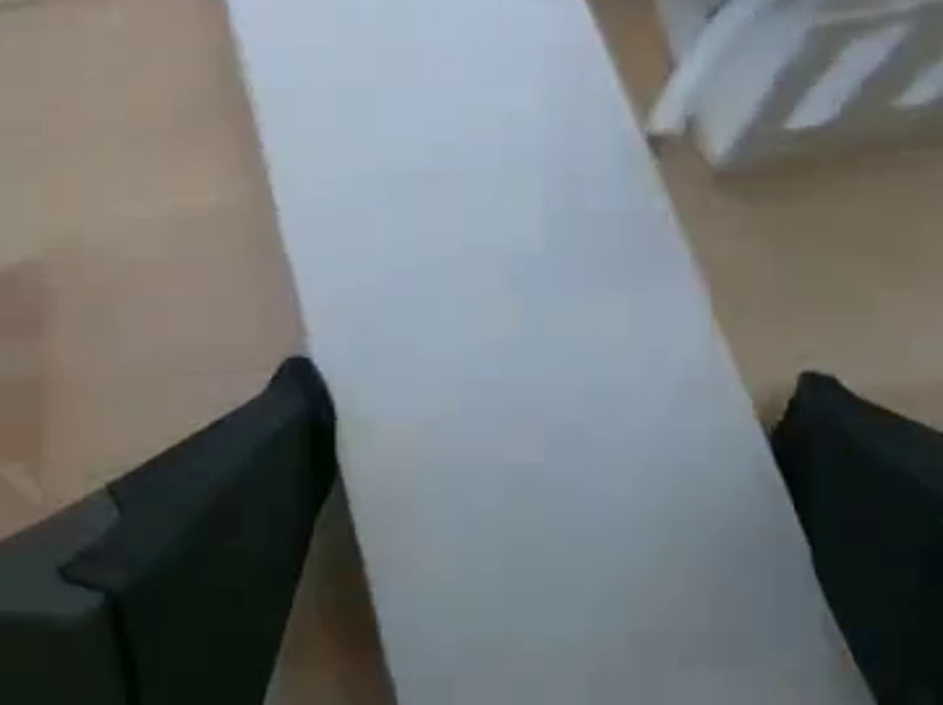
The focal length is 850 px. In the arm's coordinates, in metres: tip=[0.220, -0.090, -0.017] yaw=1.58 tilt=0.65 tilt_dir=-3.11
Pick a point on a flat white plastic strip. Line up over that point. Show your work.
Flat white plastic strip: pixel (487, 291)
Going straight down, the gripper lands at: (544, 417)
Offset right in the image ≈ -0.007 m
Offset up in the image ≈ 0.015 m
Image right, in the arm's axes = (cos(yaw), sin(yaw)) = (cos(1.58), sin(1.58)) = (-0.009, 1.000)
Image up, in the arm's axes = (-sin(yaw), cos(yaw)) = (-1.000, -0.009)
Move = offset right × image right + offset up × image up = -0.007 × (-0.009, 1.000) + 0.015 × (-1.000, -0.009) = (-0.015, -0.007) m
Target = tip + move = (0.220, -0.090) + (-0.015, -0.007) = (0.205, -0.097) m
Length of the move = √((-0.015)² + (-0.007)²) = 0.017 m
Lined up before the move (within 0.02 m)? 0.017 < 0.02, so yes
